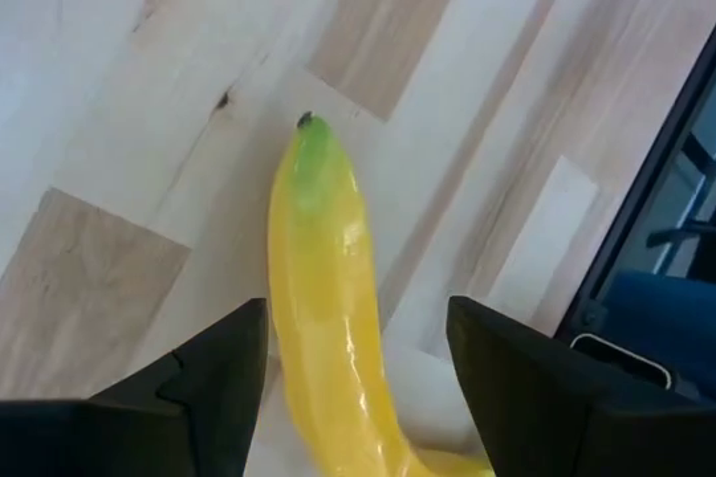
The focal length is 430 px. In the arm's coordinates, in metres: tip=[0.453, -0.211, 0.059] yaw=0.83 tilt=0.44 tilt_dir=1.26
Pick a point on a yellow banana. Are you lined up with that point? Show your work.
Yellow banana: at (324, 310)
Spot straight below the gripper: (311, 287)
Offset right in the image ≈ 0.004 m
Offset up in the image ≈ -0.009 m
Image right, in the arm's axes = (cos(yaw), sin(yaw)) = (cos(0.83), sin(0.83)) = (0.675, 0.738)
Image up, in the arm's axes = (-sin(yaw), cos(yaw)) = (-0.738, 0.675)
Move = offset right * image right + offset up * image up = 0.004 * (0.675, 0.738) + (-0.009) * (-0.738, 0.675) = (0.009, -0.003) m
Goal = tip + move = (0.453, -0.211) + (0.009, -0.003) = (0.462, -0.214) m
Distance to move = sqrt(0.009^2 + (-0.003)^2) = 0.009 m
Lined up (within 0.02 m)? 0.009 < 0.02, so yes
